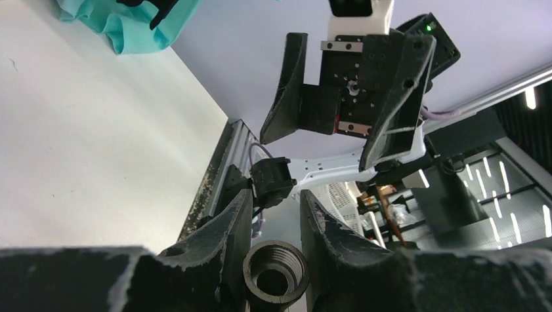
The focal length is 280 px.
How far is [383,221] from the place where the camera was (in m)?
3.746

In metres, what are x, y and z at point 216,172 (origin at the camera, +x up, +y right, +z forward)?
(-0.036, -0.130, 0.628)

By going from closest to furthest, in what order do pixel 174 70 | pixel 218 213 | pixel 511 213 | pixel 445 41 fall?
pixel 445 41 < pixel 218 213 < pixel 174 70 < pixel 511 213

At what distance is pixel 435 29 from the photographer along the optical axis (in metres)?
0.290

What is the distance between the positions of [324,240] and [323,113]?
23.0 centimetres

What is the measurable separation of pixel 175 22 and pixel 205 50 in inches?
6.27

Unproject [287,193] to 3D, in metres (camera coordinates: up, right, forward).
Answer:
(-0.071, 0.022, 0.544)

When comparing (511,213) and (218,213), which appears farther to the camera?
(511,213)

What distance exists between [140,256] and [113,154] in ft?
1.443

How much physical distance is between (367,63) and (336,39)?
0.045m

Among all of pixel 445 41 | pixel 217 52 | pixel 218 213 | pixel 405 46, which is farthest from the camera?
pixel 217 52

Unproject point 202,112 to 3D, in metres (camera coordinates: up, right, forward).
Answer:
(0.104, -0.176, 0.681)

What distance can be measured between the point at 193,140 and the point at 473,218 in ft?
14.648

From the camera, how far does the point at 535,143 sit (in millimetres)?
3523

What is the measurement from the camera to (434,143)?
3.059 feet

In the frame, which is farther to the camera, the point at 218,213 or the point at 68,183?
the point at 218,213

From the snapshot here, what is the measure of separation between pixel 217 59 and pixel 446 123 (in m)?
0.668

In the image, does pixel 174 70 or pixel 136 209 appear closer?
pixel 136 209

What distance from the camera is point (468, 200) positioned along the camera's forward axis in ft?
12.957

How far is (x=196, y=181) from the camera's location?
1.809ft

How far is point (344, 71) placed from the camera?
290mm

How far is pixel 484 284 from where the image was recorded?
3.1 cm

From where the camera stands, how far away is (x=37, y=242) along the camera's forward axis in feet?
0.954
